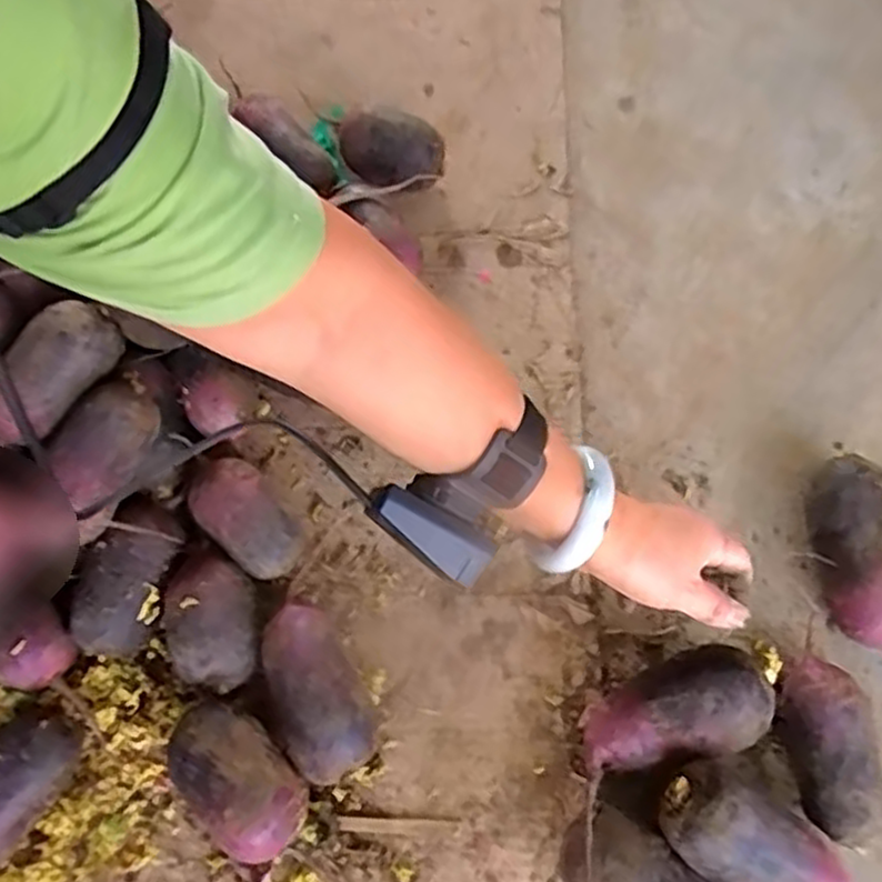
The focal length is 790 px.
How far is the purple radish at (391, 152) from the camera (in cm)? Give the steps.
Edge pixels: (339, 146), (444, 146)
Physical span ~ 8.9 cm
Apparent span = 444 - 339 = 105 px
Distance from the camera = focal length * physical span / apparent span = 790 * 8.9 / 105 = 67.0 cm
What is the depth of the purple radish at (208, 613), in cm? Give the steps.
Edge pixels: (211, 550), (211, 689)
Physical span ~ 9.3 cm
Apparent span = 689 - 550 = 139 px
Distance from the camera = focal length * physical span / apparent span = 790 * 9.3 / 139 = 52.9 cm
